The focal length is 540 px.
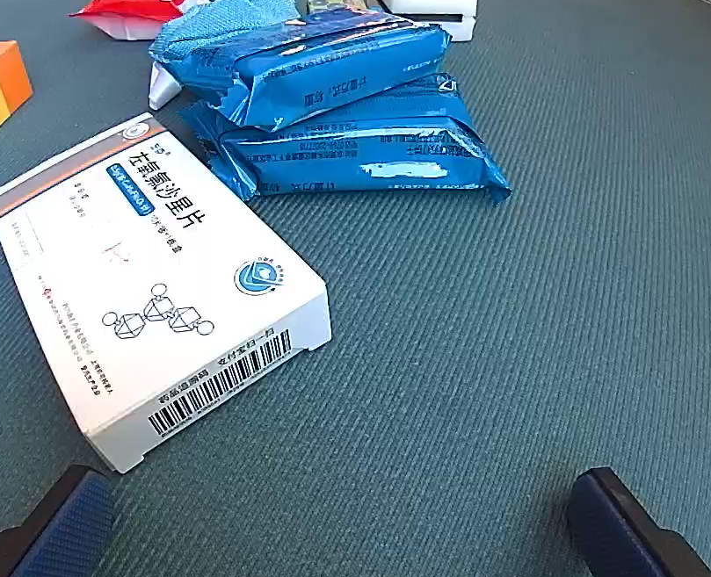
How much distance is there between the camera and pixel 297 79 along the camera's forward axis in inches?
5.53

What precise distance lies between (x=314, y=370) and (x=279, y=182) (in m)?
0.06

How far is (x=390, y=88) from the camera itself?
0.545 ft

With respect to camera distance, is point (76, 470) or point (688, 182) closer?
point (76, 470)

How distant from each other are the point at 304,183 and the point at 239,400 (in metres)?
0.07

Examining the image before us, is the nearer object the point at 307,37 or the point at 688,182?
the point at 307,37

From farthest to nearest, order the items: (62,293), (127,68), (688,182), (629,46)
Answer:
(629,46)
(127,68)
(688,182)
(62,293)

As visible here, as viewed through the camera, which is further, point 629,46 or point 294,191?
point 629,46

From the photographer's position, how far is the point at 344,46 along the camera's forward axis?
149mm

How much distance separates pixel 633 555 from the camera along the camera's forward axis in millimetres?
76

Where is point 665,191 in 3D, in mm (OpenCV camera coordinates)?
(120, -38, 183)

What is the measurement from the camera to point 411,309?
0.14 meters

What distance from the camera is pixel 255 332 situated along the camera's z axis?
0.367 ft

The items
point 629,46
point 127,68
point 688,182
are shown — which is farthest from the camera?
point 629,46

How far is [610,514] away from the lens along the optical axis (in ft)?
0.28

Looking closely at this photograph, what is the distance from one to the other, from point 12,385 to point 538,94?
0.23 meters

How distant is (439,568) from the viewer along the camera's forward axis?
99mm

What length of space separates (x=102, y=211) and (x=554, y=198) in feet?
0.47

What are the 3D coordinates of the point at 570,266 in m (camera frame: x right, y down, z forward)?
(0.065, -0.007, 0.155)

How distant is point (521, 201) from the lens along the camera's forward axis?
0.17 meters

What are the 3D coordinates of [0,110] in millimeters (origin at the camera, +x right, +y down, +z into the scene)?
(-158, -82, 196)

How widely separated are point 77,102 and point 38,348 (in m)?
0.14
